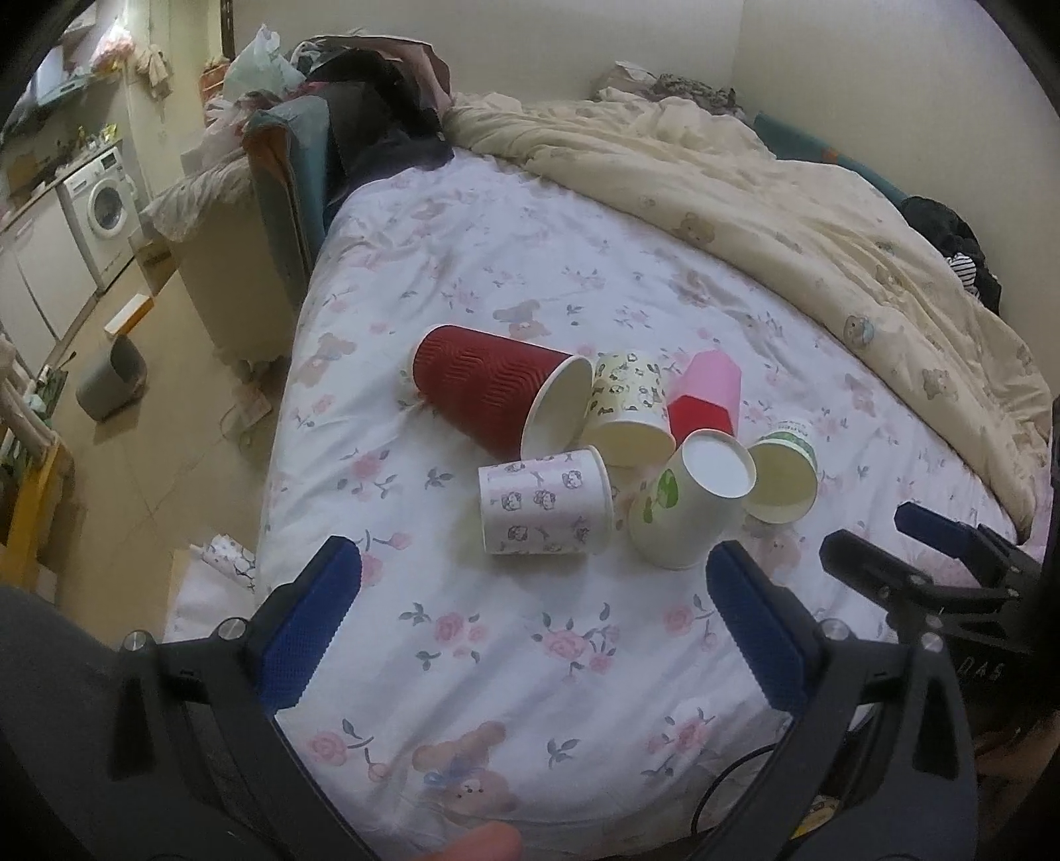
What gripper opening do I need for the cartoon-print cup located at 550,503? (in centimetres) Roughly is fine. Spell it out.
seven centimetres
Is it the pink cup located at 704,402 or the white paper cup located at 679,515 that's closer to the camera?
the white paper cup
